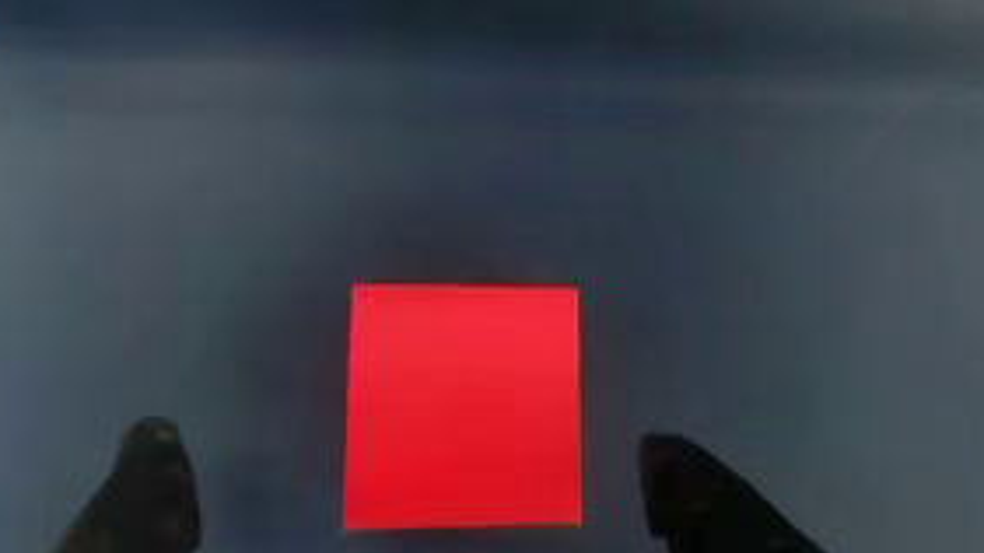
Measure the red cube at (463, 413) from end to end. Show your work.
True size ~ 3.0 cm
Edge pixels: (463, 285), (463, 526)
Size in the image = 526 - 285 = 241 px
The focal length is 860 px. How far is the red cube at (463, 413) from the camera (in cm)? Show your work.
Depth = focal length * true size / size in the image = 860 * 3.0 / 241 = 10.7 cm
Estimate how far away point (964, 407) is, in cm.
15.3
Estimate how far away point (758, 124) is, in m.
0.159
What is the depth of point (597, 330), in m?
0.146
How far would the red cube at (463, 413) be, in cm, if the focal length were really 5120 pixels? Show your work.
Depth = focal length * true size / size in the image = 5120 * 3.0 / 241 = 63.7 cm
